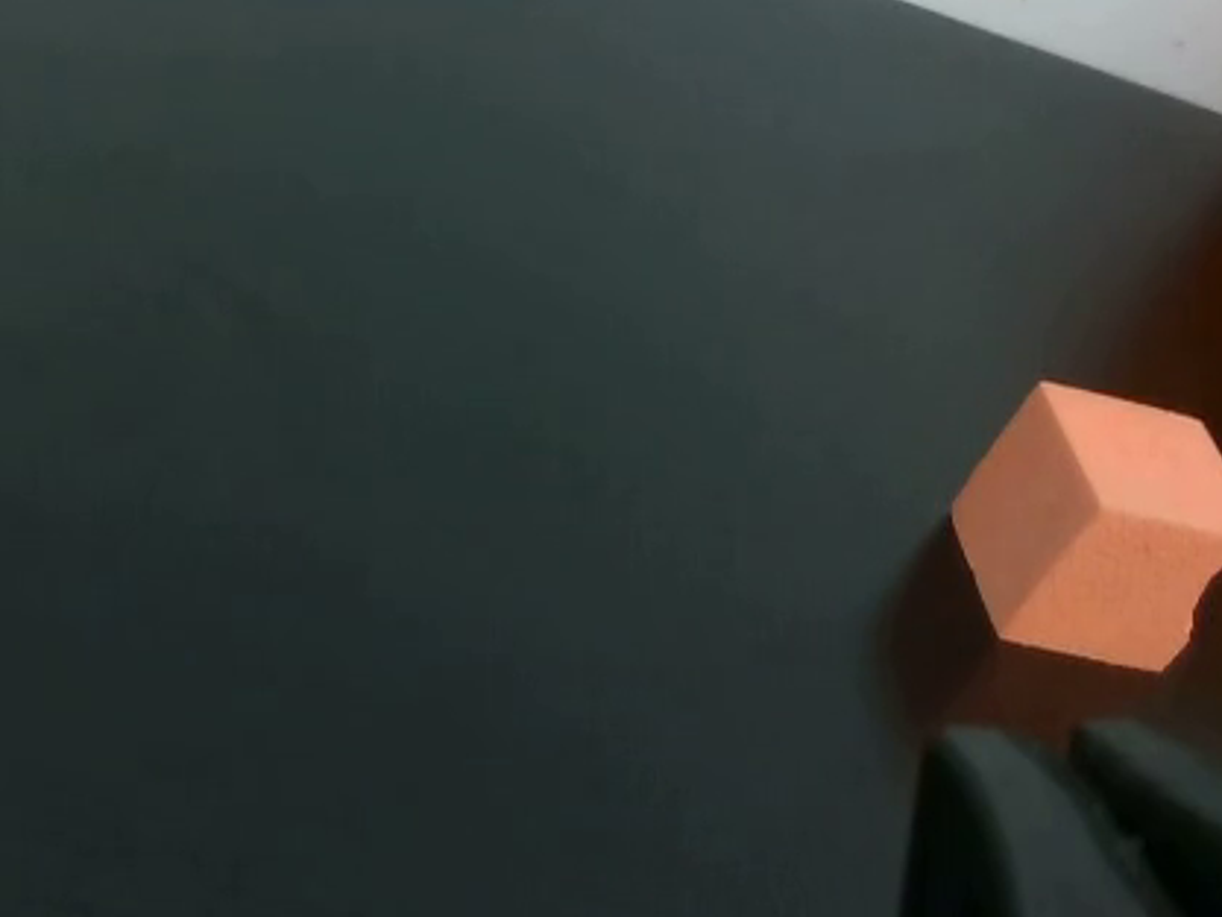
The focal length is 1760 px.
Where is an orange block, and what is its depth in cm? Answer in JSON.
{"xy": [1103, 525], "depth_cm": 32.3}
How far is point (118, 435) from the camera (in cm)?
30.9
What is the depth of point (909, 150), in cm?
49.5
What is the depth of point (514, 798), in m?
0.274
